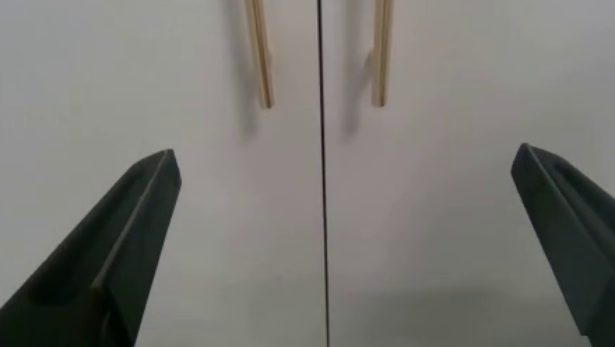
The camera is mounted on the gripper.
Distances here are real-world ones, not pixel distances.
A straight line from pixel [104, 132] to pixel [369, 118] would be 201 millimeters long.
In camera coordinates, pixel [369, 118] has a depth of 343 millimeters.
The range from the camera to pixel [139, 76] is 314 millimeters.
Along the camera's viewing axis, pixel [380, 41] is 288 millimeters out.
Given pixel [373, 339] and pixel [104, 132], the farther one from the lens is pixel [373, 339].
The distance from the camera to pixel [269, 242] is 440 millimeters.
